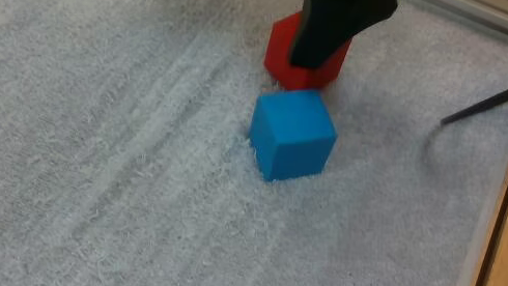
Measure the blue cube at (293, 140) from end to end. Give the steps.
Physical size: about 5.4 cm
Edges: (287, 91), (298, 177)
Size in pixels = sqrt((298 - 287)^2 + (177 - 91)^2) = 87 px
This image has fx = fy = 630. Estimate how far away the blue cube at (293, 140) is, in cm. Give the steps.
Depth = focal length * physical size / size in pixels = 630 * 5.4 / 87 = 39.1 cm
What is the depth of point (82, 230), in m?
0.370
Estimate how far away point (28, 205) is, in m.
0.376
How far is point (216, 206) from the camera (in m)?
0.386
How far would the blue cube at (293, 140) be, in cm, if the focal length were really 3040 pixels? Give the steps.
Depth = focal length * physical size / size in pixels = 3040 * 5.4 / 87 = 188.7 cm
